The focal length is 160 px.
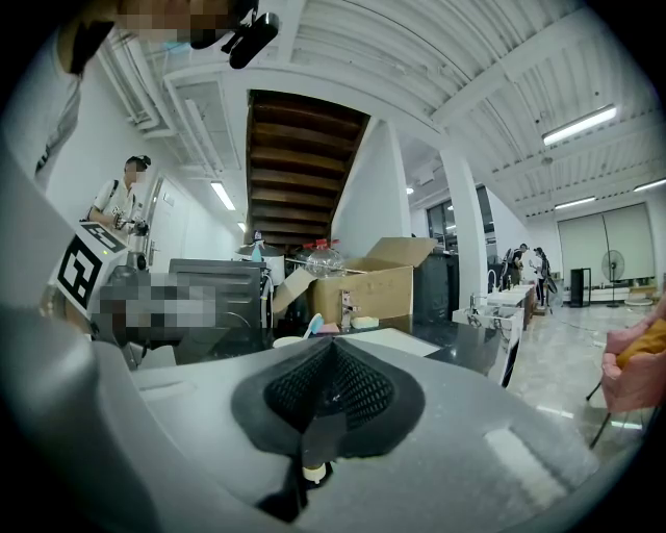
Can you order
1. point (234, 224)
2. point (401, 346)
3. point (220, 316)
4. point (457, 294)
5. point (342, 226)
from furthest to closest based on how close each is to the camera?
1. point (234, 224)
2. point (342, 226)
3. point (457, 294)
4. point (220, 316)
5. point (401, 346)

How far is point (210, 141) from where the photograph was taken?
4.078 feet

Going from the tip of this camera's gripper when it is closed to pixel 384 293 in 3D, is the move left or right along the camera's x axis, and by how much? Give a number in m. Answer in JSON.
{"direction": "right", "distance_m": 0.265}

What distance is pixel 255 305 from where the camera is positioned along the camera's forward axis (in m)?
0.698

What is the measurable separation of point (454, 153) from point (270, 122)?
6.634 feet

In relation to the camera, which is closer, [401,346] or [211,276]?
[401,346]

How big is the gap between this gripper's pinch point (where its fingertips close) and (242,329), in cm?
64.5

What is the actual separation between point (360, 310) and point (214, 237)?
4046mm

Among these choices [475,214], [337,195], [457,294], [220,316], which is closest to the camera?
[220,316]

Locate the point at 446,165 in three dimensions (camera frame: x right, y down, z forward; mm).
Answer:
(1301, -1132, 1404)

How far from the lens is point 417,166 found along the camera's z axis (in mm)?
4322

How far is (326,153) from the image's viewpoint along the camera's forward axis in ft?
5.228

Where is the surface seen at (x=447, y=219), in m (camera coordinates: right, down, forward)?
(4.362, -1.690, 5.128)

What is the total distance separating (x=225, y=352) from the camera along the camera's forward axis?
0.356 metres

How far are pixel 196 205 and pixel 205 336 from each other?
3.083 meters

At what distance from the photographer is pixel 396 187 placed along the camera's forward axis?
3.804 ft

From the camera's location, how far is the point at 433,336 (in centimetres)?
49.6

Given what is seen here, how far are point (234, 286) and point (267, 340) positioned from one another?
345mm

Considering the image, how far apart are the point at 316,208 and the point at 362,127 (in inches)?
46.56

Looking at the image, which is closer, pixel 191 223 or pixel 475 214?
pixel 475 214

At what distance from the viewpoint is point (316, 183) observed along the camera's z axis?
5.943ft

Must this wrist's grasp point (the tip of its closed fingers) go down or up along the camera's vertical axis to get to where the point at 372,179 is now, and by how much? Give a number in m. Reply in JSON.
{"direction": "up", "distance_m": 0.920}

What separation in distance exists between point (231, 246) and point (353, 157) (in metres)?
4.416

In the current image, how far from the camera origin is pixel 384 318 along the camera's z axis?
79.1cm

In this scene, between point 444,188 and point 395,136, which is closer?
point 395,136

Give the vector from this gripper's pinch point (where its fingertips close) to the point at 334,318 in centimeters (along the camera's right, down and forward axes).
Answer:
(1.1, 20.1, 60.2)

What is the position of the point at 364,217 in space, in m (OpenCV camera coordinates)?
(0.332, -0.497, 1.631)
